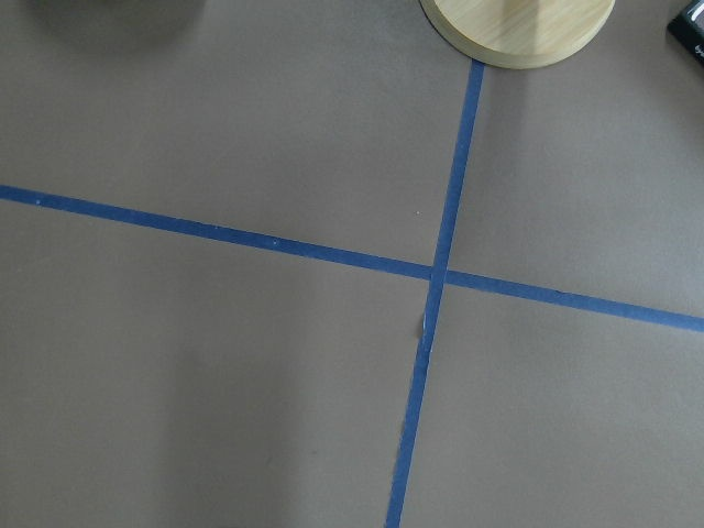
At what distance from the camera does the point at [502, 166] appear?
36.8 centimeters
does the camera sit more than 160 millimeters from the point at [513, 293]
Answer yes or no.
yes
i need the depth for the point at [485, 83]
37.0 centimeters
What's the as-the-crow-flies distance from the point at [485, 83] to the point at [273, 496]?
33.1 centimeters
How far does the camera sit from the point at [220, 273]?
35.9 centimeters
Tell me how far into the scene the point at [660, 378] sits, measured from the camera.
36.3 centimeters
